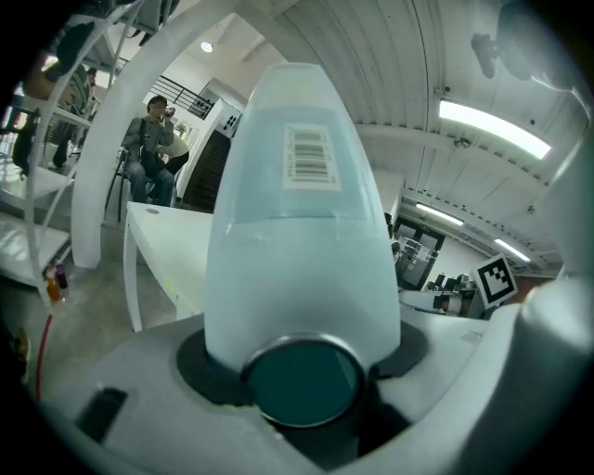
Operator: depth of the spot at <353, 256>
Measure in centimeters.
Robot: 8.2
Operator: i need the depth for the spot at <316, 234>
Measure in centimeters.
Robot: 8.5
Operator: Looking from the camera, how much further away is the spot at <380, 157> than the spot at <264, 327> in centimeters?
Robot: 247.5
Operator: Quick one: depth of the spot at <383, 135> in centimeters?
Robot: 176.4
